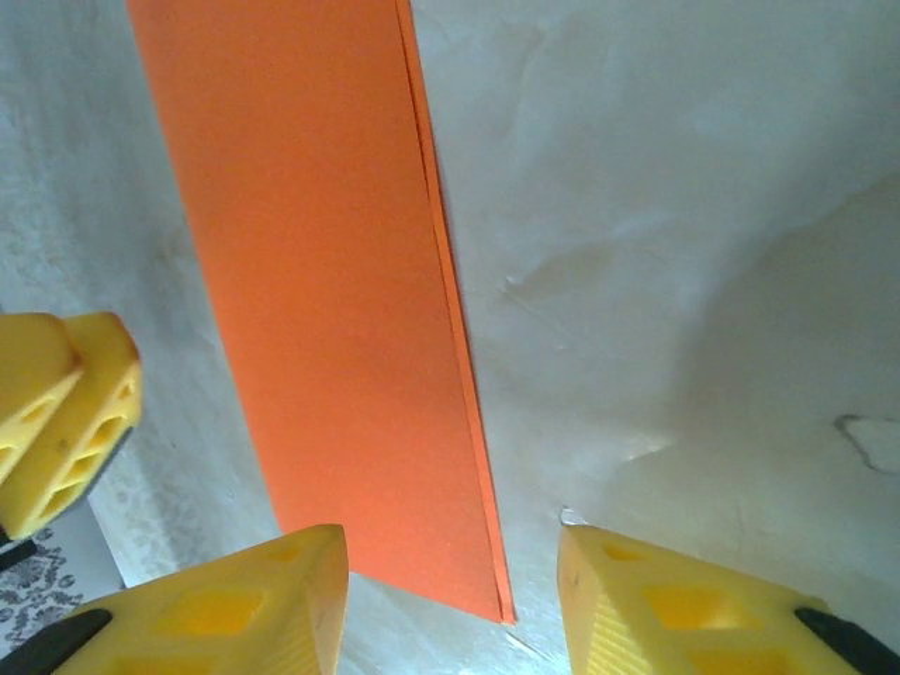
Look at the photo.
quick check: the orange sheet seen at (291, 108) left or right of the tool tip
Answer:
Left, I think.
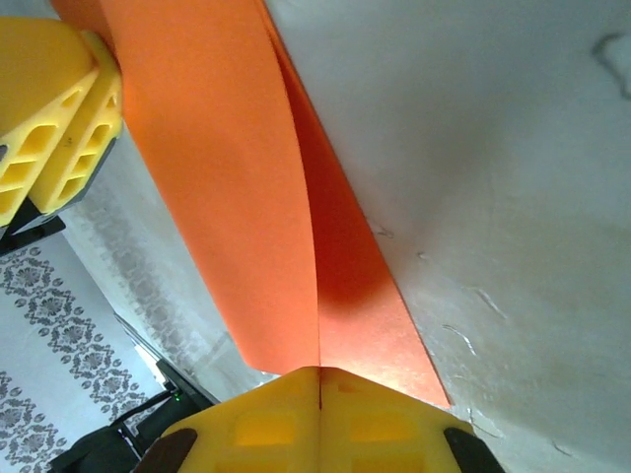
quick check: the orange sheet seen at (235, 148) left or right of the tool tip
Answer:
Left, I think.
